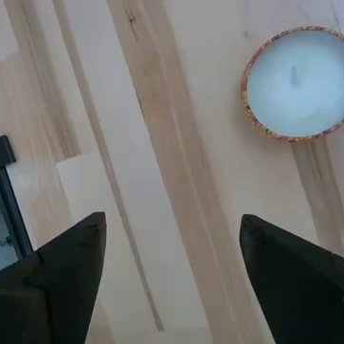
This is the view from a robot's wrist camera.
* **claw tip to the orange-patterned tealight at x=305, y=83 distance (cm):** 12
